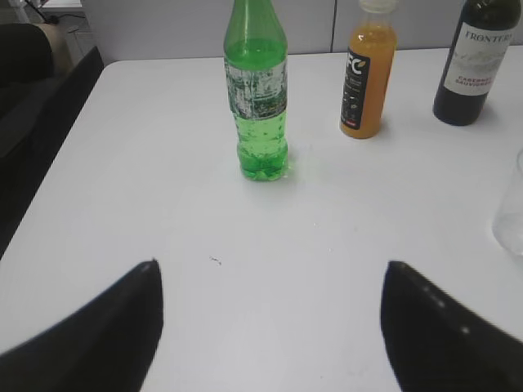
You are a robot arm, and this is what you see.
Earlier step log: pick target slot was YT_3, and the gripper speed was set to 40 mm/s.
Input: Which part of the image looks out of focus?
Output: The dark gripper fingers at the bottom are blurry.
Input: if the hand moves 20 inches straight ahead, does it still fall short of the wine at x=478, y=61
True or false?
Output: false
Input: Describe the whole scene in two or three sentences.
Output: A white tabletop holds a green soda bottle, an orange juice bottle and a dark wine bottle near its far edge. Part of a clear, glass-like object shows at the right edge. Two dark, blurry gripper fingers reach in from the bottom of the view.
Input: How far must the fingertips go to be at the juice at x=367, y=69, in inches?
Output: approximately 14.2 inches
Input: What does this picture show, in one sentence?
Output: It shows a white table with several bottles standing toward the back, seen from a camera mounted on a gripper.
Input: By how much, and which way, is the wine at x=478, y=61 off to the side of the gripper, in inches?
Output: right 9.0 inches
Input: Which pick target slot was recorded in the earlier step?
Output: The pick target slot was YT_3.
